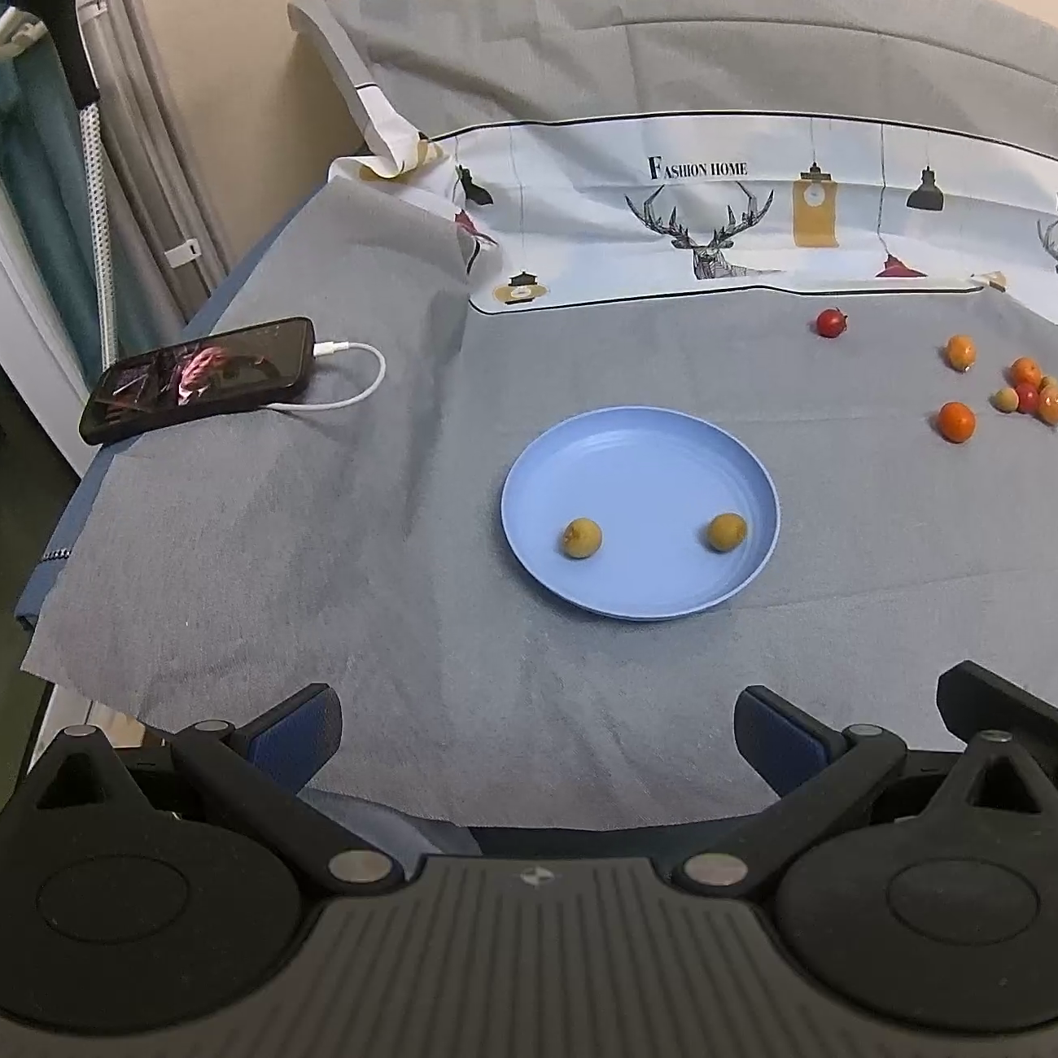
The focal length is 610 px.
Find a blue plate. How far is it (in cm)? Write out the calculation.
Position in the image: (640, 455)
Opposite edges: (500, 514), (780, 514)
Apparent size = 780 - 500 = 280 px
Real size ≈ 19.8 cm
Distance from the camera = focal length × real size / apparent size = 610 × 19.8 / 280 = 43.1 cm
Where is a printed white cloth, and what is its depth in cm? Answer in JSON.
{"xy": [803, 219], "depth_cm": 64.5}
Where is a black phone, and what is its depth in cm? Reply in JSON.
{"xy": [202, 378], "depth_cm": 32.1}
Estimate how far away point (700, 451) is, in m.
0.46
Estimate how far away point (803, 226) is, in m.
0.65
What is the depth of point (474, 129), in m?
0.58
